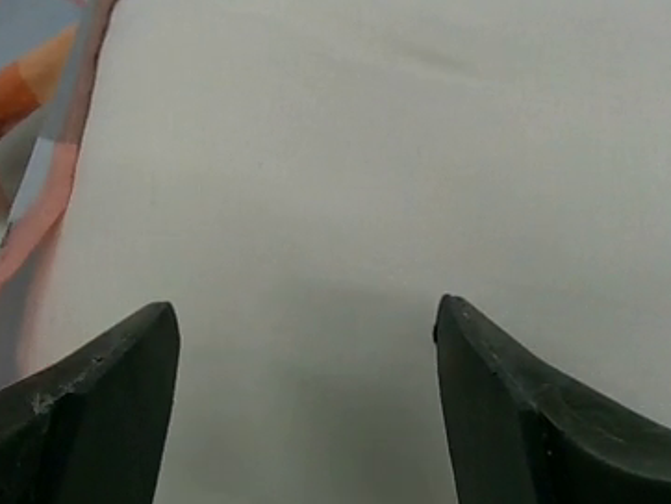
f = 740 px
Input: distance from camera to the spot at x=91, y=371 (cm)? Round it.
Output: 10 centimetres
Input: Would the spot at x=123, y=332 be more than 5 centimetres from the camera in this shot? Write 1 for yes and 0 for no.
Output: 1
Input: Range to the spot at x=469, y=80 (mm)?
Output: 206 millimetres
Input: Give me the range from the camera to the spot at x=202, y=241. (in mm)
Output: 210 millimetres
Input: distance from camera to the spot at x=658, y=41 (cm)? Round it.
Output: 19 centimetres
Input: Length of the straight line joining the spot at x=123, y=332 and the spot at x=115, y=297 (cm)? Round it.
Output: 10 centimetres
